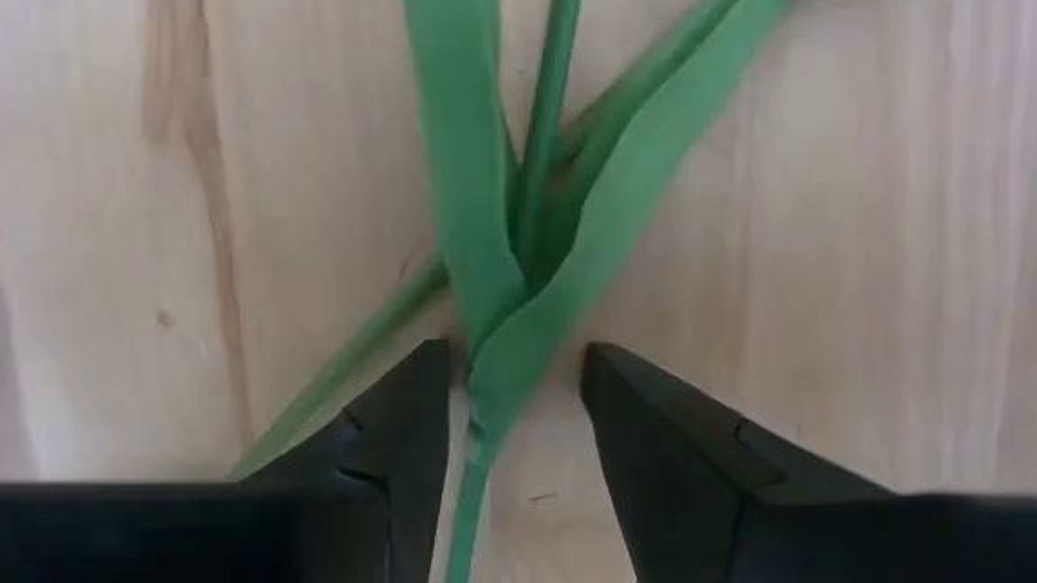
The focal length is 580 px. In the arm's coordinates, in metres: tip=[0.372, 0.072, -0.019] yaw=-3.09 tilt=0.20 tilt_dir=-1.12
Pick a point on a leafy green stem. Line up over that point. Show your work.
Leafy green stem: pixel (505, 320)
Spot straight below the gripper: (528, 361)
Offset right in the image ~ -0.004 m
Offset up in the image ~ 0.011 m
Image right, in the arm's axes = (cos(yaw), sin(yaw)) = (cos(-3.09), sin(-3.09)) = (-0.999, -0.052)
Image up, in the arm's axes = (-sin(yaw), cos(yaw)) = (0.052, -0.999)
Move = offset right * image right + offset up * image up = -0.004 * (-0.999, -0.052) + 0.011 * (0.052, -0.999) = (0.005, -0.011) m
Goal = tip + move = (0.372, 0.072) + (0.005, -0.011) = (0.377, 0.061) m
Distance to move = sqrt(0.005**2 + (-0.011)**2) = 0.012 m
Lined up to begin with (within 0.02 m)? 0.012 < 0.02, so yes
